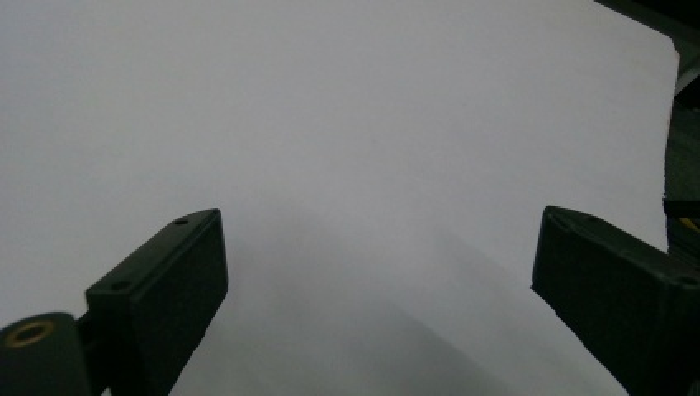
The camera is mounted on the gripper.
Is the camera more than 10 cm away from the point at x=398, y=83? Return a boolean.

True

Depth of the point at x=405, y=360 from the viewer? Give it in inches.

It's roughly 4.7 in from the lens.

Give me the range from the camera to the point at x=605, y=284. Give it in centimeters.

Roughly 7.1 cm from the viewpoint.

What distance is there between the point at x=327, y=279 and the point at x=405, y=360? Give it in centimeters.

About 3.8 cm, straight-line.

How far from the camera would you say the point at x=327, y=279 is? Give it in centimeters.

13.0 cm from the camera.

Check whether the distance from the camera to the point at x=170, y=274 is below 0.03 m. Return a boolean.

False

